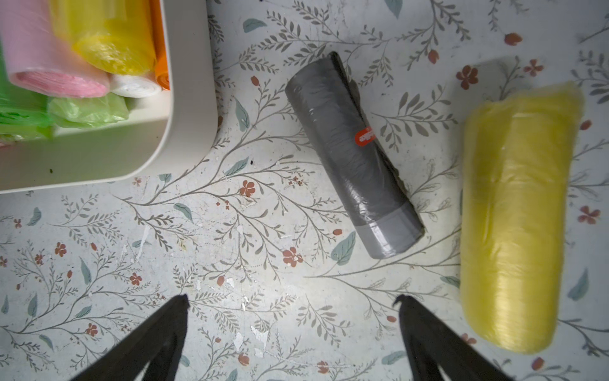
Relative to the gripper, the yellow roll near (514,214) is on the right.
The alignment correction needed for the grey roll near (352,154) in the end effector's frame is 4.2 centimeters to the right and 3.7 centimeters up.
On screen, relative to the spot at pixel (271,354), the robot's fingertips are higher.
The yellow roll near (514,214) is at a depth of 14.0 centimeters.
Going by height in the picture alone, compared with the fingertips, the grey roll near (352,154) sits higher.
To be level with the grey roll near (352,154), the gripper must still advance 8.9 centimeters.
